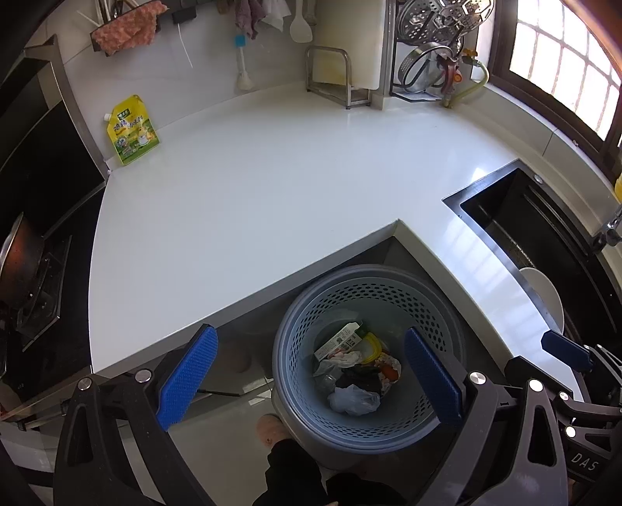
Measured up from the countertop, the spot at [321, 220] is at 0.0cm.
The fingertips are 10.5cm off the countertop.
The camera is 23.4cm above the countertop.
